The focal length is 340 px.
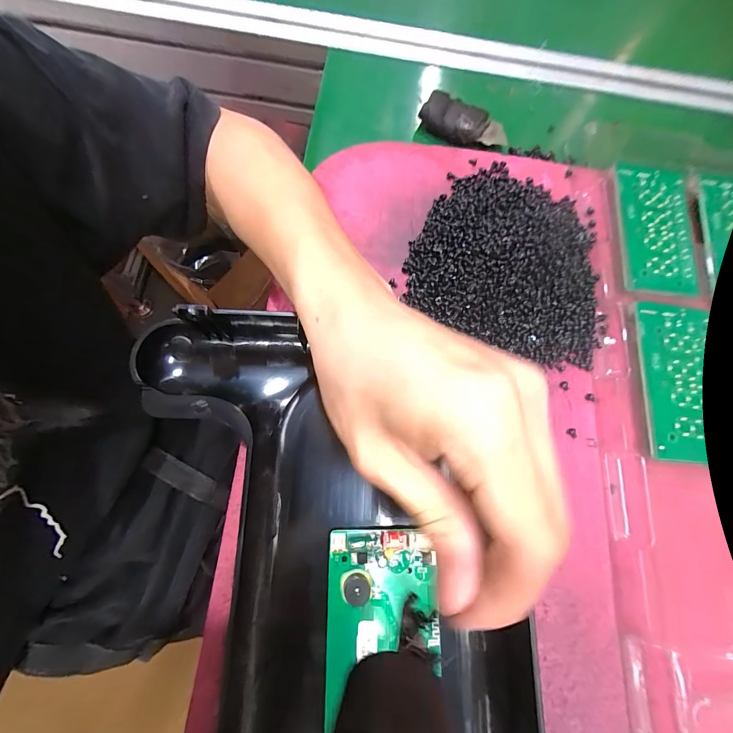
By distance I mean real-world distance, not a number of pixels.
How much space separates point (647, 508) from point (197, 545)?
39.0 cm

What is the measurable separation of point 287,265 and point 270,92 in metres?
0.317

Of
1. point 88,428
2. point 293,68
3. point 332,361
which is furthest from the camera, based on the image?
point 293,68

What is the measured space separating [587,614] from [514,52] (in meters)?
0.448

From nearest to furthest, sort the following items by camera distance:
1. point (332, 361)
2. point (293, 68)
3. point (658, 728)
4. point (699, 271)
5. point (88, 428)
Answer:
point (332, 361) < point (658, 728) < point (699, 271) < point (88, 428) < point (293, 68)

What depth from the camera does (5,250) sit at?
7.56 inches

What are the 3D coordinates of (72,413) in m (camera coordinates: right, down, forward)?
(-0.231, 0.037, 0.266)

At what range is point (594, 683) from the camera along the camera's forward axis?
0.189 metres

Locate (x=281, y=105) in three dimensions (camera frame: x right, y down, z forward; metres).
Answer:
(-0.092, -0.281, 0.365)

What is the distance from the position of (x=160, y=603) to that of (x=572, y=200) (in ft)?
1.687

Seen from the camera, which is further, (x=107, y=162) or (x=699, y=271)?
(x=699, y=271)

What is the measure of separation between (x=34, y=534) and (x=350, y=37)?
0.499m

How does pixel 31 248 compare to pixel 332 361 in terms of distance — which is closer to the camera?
pixel 332 361

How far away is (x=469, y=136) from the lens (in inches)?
10.70

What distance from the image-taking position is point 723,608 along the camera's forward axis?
0.204 metres

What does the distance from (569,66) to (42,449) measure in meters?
0.554

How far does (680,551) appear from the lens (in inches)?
8.17

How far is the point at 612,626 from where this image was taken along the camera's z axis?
0.640 ft

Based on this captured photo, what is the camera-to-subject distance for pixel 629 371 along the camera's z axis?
227 millimetres

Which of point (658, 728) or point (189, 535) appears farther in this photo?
point (189, 535)

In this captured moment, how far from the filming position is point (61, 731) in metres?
0.383

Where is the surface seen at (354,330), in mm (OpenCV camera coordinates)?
(-5, -14, 130)

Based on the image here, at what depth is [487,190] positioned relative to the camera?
0.249m
